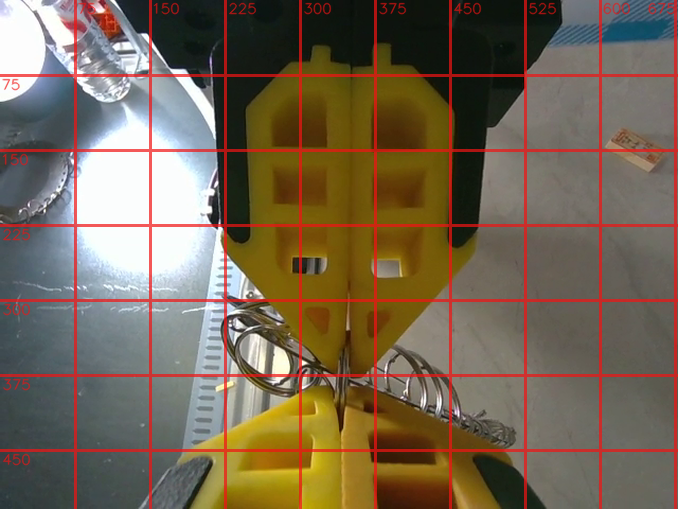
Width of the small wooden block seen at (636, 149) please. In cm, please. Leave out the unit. 3.5
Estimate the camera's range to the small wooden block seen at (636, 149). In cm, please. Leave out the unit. 51.4
